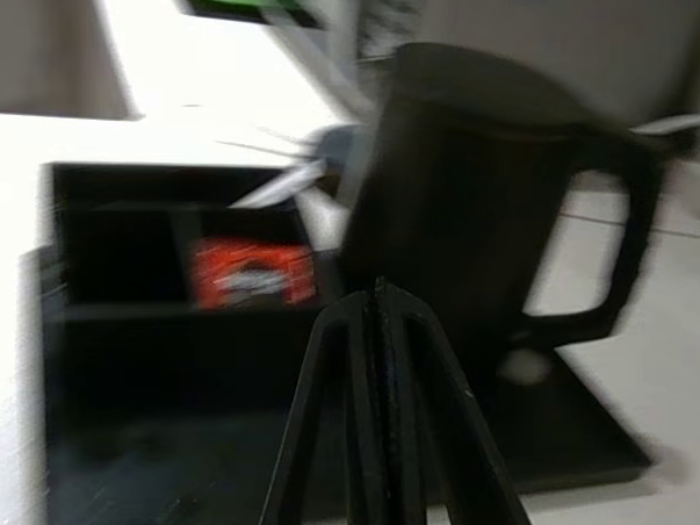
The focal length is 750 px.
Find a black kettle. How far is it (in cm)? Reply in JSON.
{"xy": [482, 138], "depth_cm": 37.7}
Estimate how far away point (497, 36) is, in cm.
70.4
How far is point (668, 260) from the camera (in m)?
0.688
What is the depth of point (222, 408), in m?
0.428
